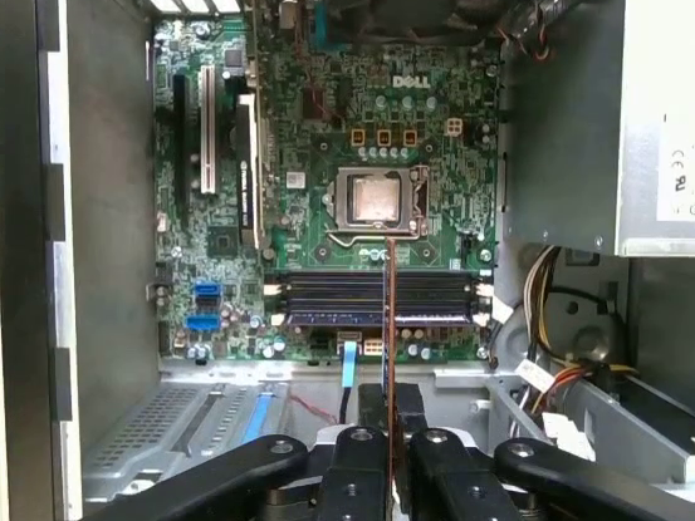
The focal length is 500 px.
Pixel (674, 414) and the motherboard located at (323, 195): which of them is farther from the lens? The motherboard located at (323, 195).
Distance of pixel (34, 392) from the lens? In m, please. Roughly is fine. About 0.21 m.
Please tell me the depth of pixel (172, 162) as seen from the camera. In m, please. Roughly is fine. About 0.35 m.
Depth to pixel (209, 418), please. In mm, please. About 312 mm.
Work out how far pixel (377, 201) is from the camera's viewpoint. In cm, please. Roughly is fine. About 35 cm.
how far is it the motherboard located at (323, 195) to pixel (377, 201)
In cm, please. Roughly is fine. About 4 cm.
